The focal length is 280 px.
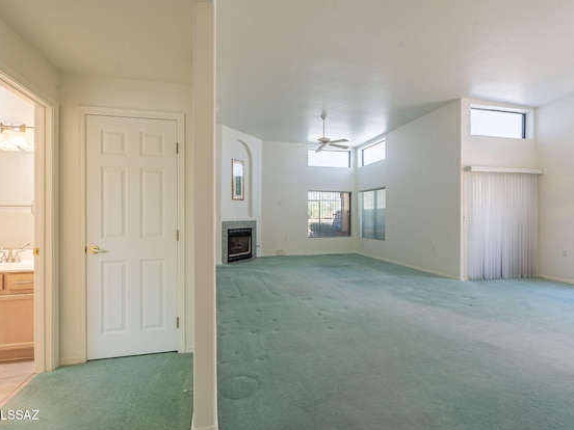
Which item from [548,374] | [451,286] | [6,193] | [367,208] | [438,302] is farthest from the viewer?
[367,208]

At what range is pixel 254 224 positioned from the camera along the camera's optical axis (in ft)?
26.4

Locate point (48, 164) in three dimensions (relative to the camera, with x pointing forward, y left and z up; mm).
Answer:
(2342, 2026, 429)

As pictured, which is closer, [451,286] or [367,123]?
[451,286]

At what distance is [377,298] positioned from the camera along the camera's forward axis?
14.2 feet

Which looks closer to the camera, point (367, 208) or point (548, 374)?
point (548, 374)

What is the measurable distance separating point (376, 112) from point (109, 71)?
16.8 ft

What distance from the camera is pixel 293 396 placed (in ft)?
6.68

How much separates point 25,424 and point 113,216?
156cm

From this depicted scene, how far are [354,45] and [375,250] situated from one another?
19.4 feet

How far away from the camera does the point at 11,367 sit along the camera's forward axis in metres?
2.48

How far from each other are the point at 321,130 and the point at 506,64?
13.1 ft

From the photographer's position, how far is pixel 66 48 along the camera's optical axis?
215cm

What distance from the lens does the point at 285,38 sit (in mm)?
3485

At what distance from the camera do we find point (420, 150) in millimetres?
6414

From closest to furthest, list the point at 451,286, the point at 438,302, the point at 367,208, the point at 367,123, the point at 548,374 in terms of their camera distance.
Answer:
the point at 548,374 → the point at 438,302 → the point at 451,286 → the point at 367,123 → the point at 367,208

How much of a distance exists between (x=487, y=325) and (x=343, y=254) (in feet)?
18.4

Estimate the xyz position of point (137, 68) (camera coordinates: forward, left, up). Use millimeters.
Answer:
(2437, 1312, 1293)

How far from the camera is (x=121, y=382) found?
221cm

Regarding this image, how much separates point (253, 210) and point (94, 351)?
19.0 ft

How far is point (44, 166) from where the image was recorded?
2.34 metres

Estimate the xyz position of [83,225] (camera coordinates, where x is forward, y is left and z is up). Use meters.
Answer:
(2.50, 1.83, -0.10)

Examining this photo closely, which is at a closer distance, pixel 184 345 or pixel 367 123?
pixel 184 345
